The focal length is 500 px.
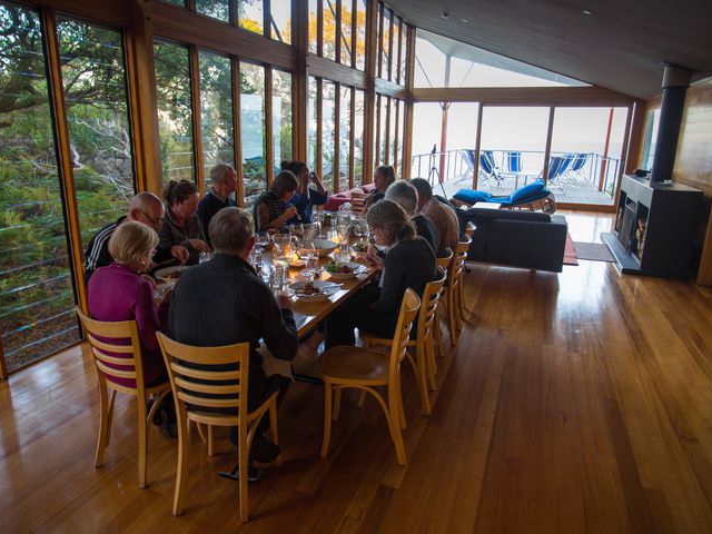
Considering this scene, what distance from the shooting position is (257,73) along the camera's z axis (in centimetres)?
581

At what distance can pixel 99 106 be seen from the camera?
3.70 meters

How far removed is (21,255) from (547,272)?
5300 mm

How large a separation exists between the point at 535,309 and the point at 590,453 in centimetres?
232

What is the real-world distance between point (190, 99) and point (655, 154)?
6212mm

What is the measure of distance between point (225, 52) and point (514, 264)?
155 inches

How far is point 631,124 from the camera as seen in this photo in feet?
35.1

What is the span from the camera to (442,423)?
9.51 ft

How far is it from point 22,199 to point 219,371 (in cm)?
219

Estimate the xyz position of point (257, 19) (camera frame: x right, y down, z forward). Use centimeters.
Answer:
(-114, -285, 573)

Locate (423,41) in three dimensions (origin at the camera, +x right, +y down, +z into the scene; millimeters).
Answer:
(1590, -5343, 11928)

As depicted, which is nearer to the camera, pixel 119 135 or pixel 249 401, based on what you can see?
pixel 249 401

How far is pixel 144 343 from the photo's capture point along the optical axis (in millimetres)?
2157

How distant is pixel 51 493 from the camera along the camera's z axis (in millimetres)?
2193

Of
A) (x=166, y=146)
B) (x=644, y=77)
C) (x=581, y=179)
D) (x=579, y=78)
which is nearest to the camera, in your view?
(x=166, y=146)

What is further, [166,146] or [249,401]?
[166,146]

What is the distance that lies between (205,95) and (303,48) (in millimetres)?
2157

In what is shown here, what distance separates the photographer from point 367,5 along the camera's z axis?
902 cm

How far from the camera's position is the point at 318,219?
15.9 feet

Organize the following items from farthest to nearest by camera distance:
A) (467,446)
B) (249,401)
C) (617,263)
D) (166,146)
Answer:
(617,263), (166,146), (467,446), (249,401)

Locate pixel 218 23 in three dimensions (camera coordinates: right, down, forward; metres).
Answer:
(-1.36, -2.40, 4.91)

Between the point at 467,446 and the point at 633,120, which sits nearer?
the point at 467,446

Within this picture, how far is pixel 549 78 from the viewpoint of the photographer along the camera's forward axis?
11.1 m
